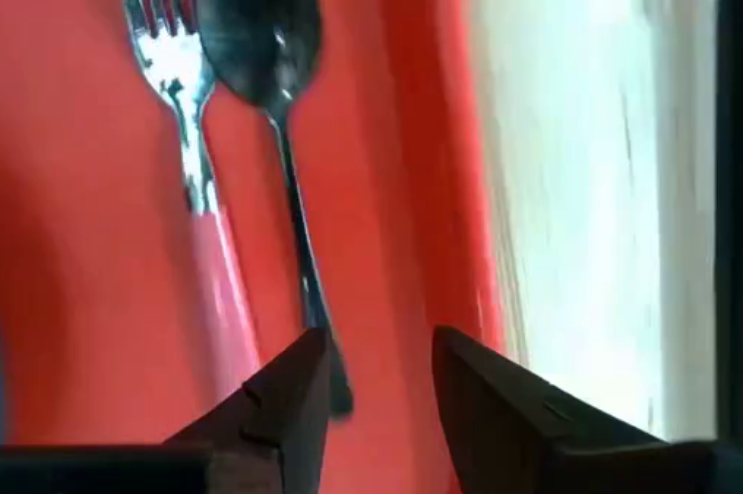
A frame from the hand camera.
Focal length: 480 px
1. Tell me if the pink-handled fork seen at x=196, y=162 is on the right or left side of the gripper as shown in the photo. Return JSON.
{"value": "left"}
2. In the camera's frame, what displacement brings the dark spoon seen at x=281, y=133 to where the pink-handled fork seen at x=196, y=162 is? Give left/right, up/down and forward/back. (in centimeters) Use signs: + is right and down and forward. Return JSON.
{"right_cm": -2.8, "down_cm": 1.2, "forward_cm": -0.6}
